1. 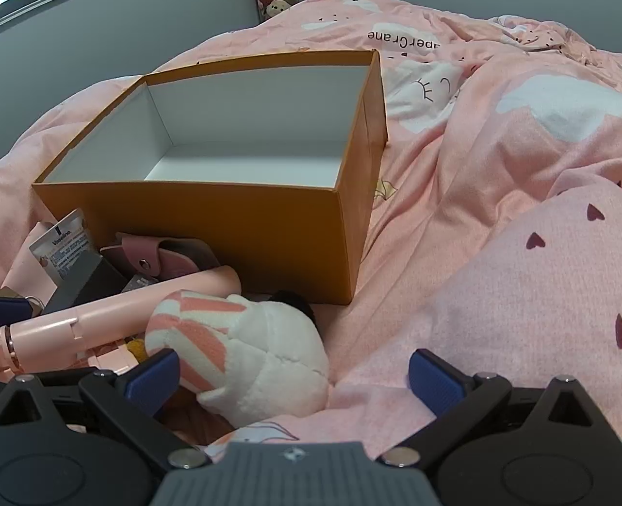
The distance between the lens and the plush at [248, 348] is 18.3 centimeters.
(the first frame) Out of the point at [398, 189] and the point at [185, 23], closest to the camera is the point at [398, 189].
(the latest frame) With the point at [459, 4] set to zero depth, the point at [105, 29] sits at -33.7 centimeters.
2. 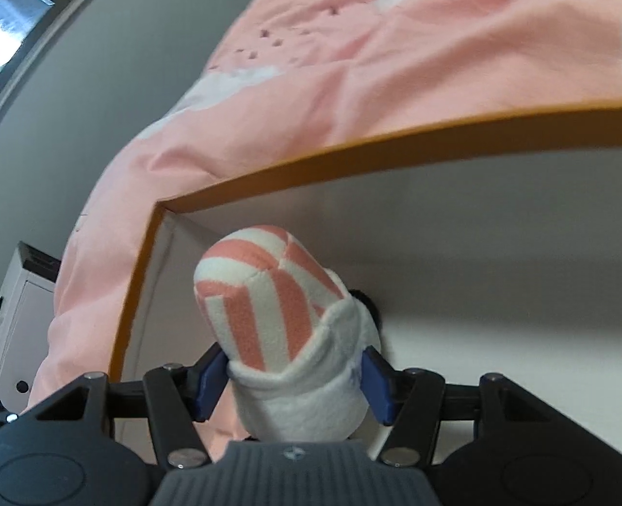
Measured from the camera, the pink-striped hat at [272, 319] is 11.6 centimeters away.
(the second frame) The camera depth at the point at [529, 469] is 4.8 centimeters.
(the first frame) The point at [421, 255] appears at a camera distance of 25.1 centimeters.
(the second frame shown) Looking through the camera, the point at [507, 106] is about 17.5 centimeters away.
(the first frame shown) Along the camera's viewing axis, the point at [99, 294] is 25.3 centimeters out.
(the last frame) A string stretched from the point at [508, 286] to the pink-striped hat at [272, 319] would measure 12.5 centimeters.
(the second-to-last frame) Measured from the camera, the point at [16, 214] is 28.9 centimeters away.
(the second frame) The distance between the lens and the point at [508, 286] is 16.7 centimeters.
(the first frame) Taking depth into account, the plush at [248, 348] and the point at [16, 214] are 30.9 centimeters apart.
